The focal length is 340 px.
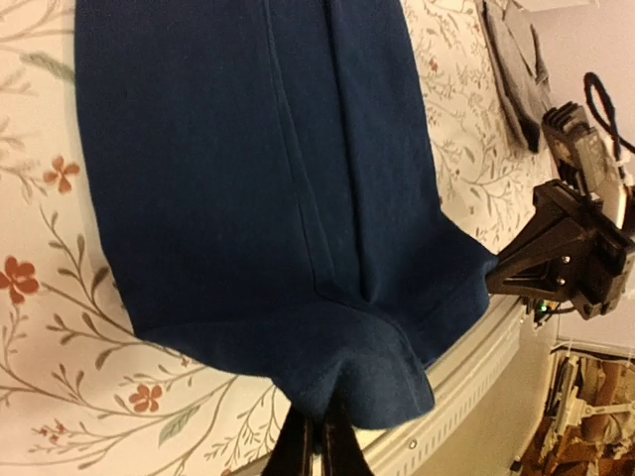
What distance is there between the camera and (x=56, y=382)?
4.10 inches

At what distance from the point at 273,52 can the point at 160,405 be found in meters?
0.19

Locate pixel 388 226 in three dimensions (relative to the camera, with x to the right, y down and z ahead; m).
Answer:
(0.047, -0.004, 0.211)

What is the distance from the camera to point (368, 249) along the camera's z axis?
0.653ft

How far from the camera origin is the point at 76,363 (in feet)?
0.36

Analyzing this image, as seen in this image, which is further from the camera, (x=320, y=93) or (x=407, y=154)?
(x=407, y=154)

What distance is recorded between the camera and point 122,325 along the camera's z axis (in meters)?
0.12

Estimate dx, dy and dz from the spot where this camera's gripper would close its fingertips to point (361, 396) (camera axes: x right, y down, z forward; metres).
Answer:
(0.015, 0.001, 0.007)

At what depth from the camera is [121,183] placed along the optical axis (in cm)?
12.1

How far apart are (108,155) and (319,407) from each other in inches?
4.74

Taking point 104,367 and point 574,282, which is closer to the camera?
point 104,367

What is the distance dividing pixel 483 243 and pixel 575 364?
1067 mm

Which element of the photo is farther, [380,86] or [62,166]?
[380,86]

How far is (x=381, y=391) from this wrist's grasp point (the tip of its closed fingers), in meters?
0.03

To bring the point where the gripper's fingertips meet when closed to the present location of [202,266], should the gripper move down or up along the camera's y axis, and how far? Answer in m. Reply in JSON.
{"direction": "up", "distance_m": 0.037}

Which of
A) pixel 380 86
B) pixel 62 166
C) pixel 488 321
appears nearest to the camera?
pixel 62 166

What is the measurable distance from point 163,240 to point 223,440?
0.11 m

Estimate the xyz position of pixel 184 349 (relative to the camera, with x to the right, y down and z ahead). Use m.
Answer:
(-0.055, 0.049, 0.130)

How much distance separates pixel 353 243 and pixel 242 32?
0.436ft

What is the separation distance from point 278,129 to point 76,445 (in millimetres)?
183

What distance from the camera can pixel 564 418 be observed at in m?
0.91

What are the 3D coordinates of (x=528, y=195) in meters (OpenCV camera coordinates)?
(0.320, -0.057, 0.436)

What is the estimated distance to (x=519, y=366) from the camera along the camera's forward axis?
447mm

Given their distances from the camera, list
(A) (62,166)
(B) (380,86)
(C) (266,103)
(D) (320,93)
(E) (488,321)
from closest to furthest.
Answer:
(A) (62,166) < (C) (266,103) < (D) (320,93) < (B) (380,86) < (E) (488,321)

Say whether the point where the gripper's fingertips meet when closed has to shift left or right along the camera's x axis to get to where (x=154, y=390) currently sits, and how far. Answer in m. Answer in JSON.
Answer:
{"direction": "left", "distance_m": 0.074}

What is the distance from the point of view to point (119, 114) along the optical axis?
0.388 ft

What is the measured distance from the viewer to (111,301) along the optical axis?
4.79 inches
